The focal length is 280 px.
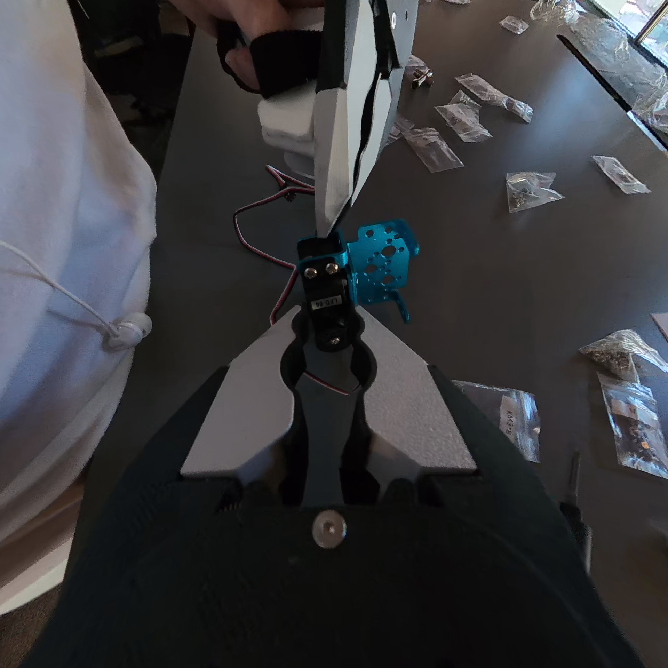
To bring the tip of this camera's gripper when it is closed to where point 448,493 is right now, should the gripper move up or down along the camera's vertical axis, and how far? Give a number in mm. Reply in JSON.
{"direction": "down", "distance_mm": 47}

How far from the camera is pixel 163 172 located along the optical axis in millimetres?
217

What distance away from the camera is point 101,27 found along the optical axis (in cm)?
119.7

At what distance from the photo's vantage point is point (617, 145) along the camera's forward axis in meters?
0.35

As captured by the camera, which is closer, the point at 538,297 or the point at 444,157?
the point at 538,297

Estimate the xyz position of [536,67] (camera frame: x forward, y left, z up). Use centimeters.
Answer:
(42.2, -30.5, 40.1)

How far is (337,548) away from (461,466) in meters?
0.03

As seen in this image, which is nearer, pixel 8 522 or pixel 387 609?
pixel 387 609

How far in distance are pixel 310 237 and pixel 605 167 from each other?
391mm

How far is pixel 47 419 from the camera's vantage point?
116 millimetres

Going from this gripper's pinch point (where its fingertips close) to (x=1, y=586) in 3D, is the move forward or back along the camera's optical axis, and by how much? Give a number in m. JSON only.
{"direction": "back", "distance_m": 0.031}

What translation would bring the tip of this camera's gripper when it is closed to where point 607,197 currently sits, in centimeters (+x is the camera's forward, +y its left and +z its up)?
(14.5, -29.3, 13.2)

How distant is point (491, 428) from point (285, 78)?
18.0 cm

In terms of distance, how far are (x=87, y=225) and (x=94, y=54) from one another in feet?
6.21

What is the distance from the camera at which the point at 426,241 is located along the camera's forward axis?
0.23 metres

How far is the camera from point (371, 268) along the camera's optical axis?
0.611ft

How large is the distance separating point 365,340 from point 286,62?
0.14 meters

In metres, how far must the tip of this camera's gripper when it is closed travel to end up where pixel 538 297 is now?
0.18

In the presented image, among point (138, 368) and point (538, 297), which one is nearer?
point (138, 368)

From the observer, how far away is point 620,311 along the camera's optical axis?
0.747 ft

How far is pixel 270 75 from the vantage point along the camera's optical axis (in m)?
0.14

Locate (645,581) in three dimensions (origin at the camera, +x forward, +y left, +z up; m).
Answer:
(0.144, -0.160, -0.127)

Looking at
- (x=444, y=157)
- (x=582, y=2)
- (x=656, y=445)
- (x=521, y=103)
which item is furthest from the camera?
(x=582, y=2)

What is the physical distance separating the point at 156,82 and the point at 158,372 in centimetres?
186.7

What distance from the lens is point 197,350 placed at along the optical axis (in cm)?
16.2

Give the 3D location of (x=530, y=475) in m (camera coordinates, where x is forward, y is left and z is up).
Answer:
(0.062, -0.044, -0.032)

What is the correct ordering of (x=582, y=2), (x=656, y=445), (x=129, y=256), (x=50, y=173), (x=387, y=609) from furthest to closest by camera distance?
1. (x=582, y=2)
2. (x=656, y=445)
3. (x=129, y=256)
4. (x=50, y=173)
5. (x=387, y=609)
